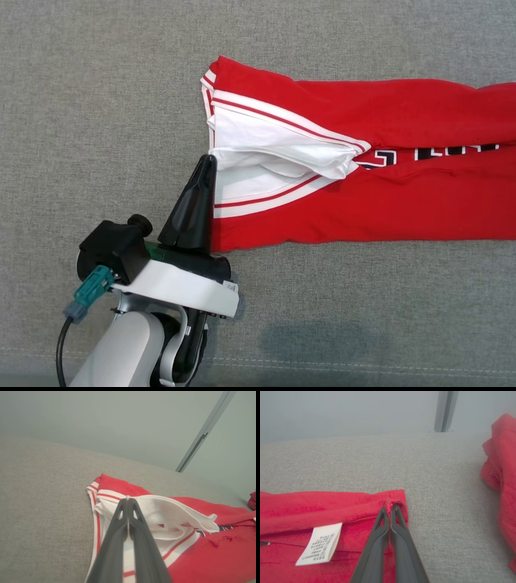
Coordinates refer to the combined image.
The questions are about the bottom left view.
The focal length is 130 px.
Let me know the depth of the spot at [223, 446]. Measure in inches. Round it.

Around 31in

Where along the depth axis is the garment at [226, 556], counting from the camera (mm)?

Around 191mm

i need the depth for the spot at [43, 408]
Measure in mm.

Around 527mm

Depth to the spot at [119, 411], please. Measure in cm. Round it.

Around 58cm

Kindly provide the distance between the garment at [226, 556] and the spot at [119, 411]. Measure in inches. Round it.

Around 25in

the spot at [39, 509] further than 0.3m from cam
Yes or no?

No

